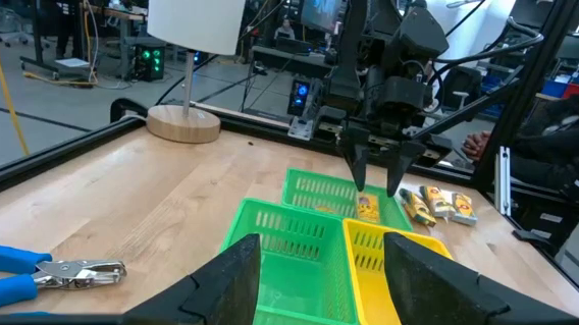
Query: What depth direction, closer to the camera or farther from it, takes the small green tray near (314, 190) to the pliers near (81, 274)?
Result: closer
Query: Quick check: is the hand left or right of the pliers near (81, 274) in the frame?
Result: right
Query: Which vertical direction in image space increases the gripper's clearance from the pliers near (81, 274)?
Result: up
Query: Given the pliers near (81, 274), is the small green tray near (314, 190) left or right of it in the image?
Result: right
